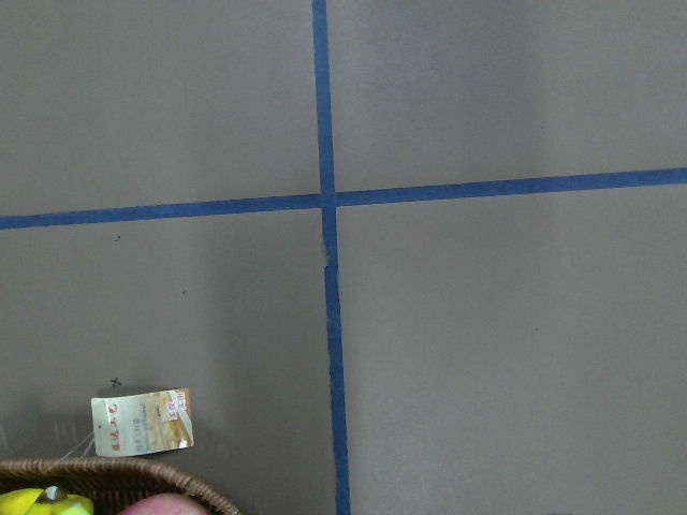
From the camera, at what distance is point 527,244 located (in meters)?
0.334

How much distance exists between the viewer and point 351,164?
0.349 metres

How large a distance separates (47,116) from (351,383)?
0.305m

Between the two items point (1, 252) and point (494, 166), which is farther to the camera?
point (1, 252)

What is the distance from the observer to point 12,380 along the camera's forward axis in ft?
1.248

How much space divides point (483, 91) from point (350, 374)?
0.216 metres

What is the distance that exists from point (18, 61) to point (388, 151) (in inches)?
11.61

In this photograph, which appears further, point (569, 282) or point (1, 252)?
point (1, 252)

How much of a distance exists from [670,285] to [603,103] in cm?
12.7

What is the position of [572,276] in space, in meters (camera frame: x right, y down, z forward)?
(0.152, 0.014, 0.330)

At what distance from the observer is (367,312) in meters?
0.347

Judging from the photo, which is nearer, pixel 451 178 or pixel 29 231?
pixel 451 178

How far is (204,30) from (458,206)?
225 millimetres

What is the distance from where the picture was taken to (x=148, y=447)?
0.356 meters

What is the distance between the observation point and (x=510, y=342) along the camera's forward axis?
33.5 centimetres

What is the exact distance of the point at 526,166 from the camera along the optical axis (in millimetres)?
334

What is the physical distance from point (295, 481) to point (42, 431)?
0.199m

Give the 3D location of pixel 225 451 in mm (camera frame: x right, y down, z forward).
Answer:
(-86, 141, 359)

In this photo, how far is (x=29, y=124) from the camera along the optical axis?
0.380 m

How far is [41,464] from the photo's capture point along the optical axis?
1.069ft

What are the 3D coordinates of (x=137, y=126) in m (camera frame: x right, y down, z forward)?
(-0.154, -0.097, 0.369)
